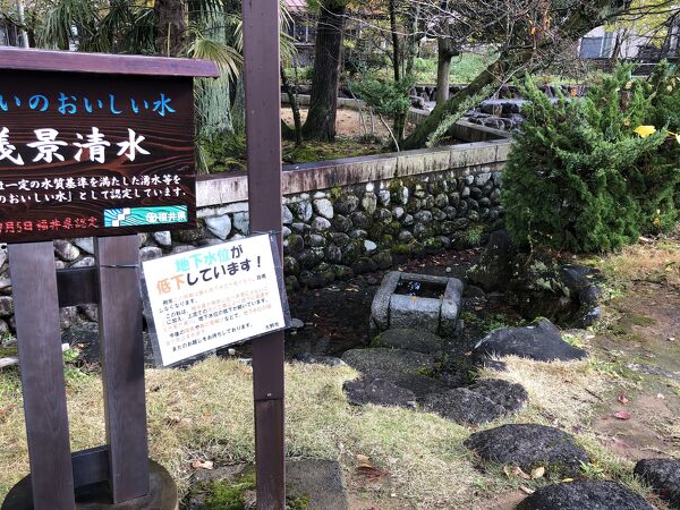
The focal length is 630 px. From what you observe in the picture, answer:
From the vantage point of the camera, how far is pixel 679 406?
12.0 feet

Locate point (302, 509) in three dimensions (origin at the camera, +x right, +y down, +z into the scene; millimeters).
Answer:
(-162, 1086, 2676)

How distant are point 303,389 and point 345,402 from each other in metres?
0.28

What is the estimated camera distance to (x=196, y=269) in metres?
2.12

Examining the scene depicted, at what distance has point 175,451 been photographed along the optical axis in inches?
120

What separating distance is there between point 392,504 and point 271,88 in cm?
183

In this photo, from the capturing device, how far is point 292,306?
6.54 m

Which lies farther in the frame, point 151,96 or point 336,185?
point 336,185

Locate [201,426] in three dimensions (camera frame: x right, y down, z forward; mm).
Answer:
(-733, 906, 3298)

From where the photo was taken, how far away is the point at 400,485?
287 centimetres

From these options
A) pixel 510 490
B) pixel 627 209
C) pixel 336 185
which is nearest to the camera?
pixel 510 490

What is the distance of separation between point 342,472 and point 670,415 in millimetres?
1938

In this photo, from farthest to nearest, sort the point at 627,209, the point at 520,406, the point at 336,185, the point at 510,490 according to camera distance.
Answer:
the point at 336,185, the point at 627,209, the point at 520,406, the point at 510,490

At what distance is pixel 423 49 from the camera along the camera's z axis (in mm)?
15015

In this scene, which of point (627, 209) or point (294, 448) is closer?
point (294, 448)

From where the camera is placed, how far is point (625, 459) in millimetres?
3054

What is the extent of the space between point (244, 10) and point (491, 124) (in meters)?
11.8

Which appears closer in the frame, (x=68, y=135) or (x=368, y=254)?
(x=68, y=135)

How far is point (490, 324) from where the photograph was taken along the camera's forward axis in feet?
19.3

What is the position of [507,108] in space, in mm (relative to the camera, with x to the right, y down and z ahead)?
(4288, -3766, 16158)

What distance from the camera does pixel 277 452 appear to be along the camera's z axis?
2.50 m

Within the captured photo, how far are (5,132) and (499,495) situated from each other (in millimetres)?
2398

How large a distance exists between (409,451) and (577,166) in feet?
11.5
